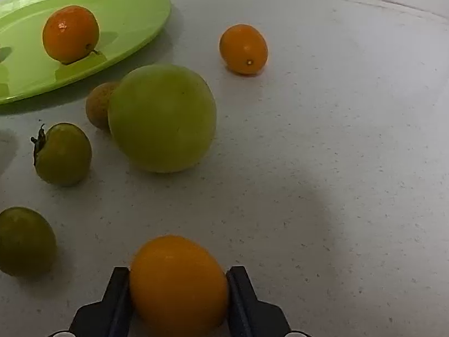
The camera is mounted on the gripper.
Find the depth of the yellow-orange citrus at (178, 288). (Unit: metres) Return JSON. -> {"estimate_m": 0.098}
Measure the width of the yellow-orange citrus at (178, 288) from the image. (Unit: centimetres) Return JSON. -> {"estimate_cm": 3.0}
